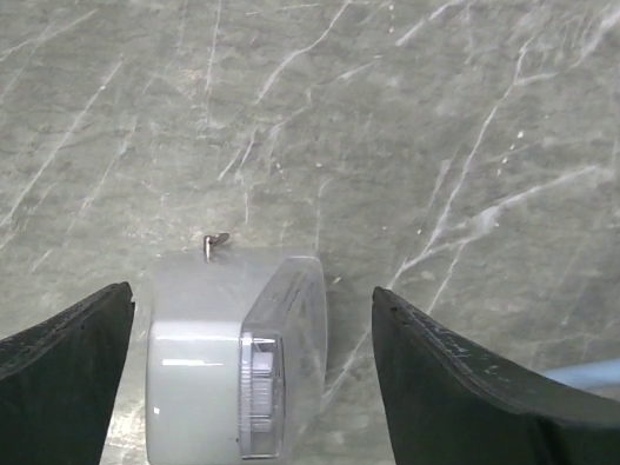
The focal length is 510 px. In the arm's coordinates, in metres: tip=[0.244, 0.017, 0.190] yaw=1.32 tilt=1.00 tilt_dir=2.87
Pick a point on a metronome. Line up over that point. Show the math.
Metronome: pixel (227, 365)
Going straight down, the gripper lands at: (250, 298)
Error right in the image ≈ -0.006 m
Error up in the image ≈ -0.017 m
Image right, in the arm's axes = (cos(yaw), sin(yaw)) = (cos(1.32), sin(1.32)) = (0.248, 0.969)
Image up, in the arm's axes = (-sin(yaw), cos(yaw)) = (-0.969, 0.248)
Move = error right × image right + error up × image up = -0.006 × (0.248, 0.969) + (-0.017) × (-0.969, 0.248) = (0.015, -0.010) m
New position = tip + move = (0.244, 0.017) + (0.015, -0.010) = (0.259, 0.007) m
Distance to move = √(0.015² + (-0.010)²) = 0.018 m
Already lined up (within 0.02 m)? 0.018 < 0.02, so yes
